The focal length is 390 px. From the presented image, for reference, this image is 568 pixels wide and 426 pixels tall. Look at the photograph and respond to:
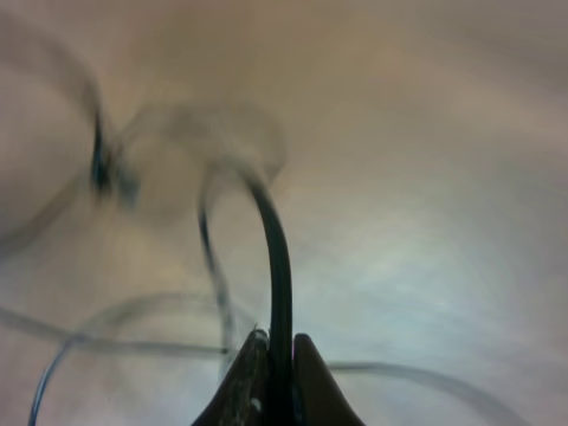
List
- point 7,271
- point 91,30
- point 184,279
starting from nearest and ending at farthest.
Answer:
point 184,279, point 7,271, point 91,30

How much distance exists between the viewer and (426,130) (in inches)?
15.18

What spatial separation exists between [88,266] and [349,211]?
27.2 cm

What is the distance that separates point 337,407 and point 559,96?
0.440 m

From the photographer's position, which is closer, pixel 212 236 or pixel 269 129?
pixel 212 236

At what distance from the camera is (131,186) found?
414 millimetres

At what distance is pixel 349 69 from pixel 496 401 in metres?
0.346

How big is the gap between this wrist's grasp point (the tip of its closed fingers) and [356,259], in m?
0.273

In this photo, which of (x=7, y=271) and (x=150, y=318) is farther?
(x=7, y=271)

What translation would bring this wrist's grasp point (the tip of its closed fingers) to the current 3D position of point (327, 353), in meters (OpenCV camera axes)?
(0.037, 0.090, 0.245)

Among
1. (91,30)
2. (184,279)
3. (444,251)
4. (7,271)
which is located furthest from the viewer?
(91,30)

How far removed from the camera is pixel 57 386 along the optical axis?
0.366 metres

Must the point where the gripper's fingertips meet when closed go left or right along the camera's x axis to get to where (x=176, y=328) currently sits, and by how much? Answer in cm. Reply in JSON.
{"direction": "left", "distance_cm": 10.2}

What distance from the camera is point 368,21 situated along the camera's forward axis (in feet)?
1.417

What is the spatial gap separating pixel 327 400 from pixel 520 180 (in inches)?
14.69

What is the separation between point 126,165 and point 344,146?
23.8cm

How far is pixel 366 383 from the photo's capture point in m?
0.329

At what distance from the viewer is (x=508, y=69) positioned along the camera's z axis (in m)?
0.392

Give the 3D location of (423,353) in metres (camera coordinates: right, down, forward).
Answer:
(0.120, 0.121, 0.329)

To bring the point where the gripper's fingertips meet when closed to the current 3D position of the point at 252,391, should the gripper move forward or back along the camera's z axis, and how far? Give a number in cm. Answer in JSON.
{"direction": "back", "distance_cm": 3.1}

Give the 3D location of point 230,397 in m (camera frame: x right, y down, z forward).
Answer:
(-0.009, 0.031, 0.064)

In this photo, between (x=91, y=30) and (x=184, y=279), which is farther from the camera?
(x=91, y=30)

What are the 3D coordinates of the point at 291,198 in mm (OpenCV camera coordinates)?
(8, -15, 385)

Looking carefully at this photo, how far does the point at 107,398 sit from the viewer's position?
1.169 ft

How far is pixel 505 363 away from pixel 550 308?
6.3 centimetres

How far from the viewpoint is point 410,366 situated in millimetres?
328

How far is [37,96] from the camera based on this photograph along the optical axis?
46.8cm
